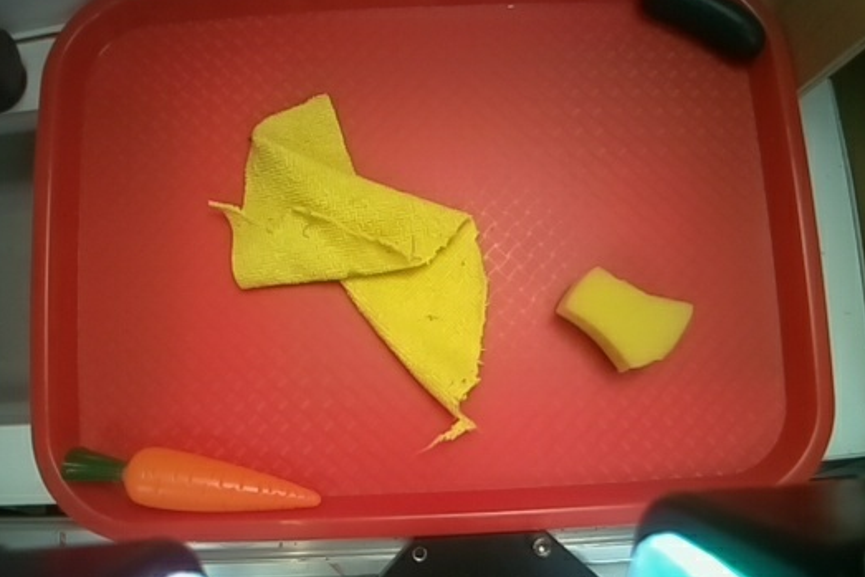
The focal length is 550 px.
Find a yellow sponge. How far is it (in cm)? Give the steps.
Pixel: (626, 318)
Edge pixels: (586, 274), (670, 351)
Size in pixels = √((670 − 586)² + (351 − 274)²) = 114 px
Physical size ≈ 5.9 cm
Depth = focal length × physical size ÷ size in pixels = 550 × 5.9 ÷ 114 = 28.5 cm
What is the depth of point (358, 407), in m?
0.287
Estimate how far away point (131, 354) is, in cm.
28.9
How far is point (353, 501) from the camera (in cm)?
27.8
